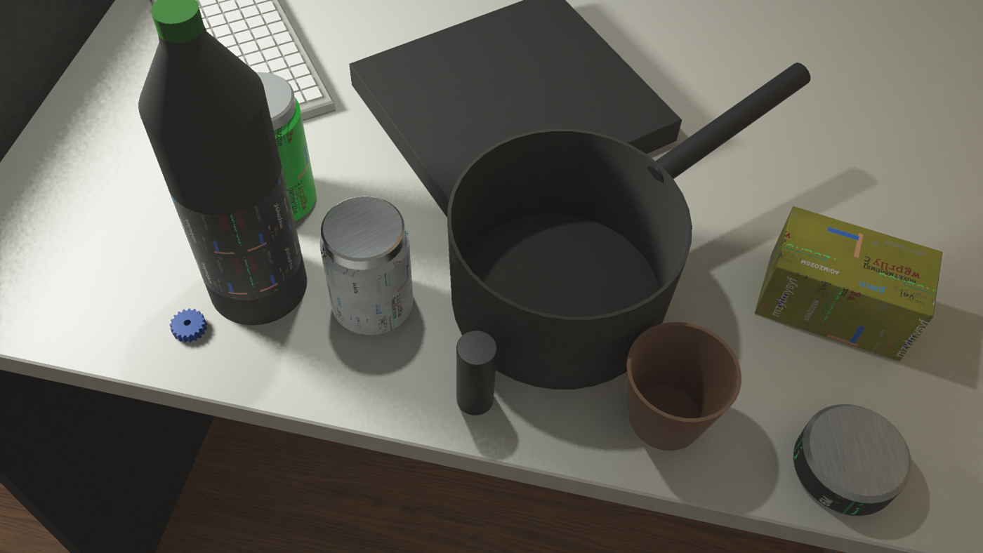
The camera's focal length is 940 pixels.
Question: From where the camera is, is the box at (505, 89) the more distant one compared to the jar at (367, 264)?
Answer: Yes.

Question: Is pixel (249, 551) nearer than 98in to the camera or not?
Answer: Yes.

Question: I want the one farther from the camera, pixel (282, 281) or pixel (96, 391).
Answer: Pixel (96, 391).

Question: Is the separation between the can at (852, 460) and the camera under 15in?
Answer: No.

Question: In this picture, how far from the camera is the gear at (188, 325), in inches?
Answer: 32.2in.

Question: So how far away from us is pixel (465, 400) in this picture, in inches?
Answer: 30.2in.

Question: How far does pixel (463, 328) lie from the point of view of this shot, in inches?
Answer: 32.1in.

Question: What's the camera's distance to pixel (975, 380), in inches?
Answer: 32.3in.

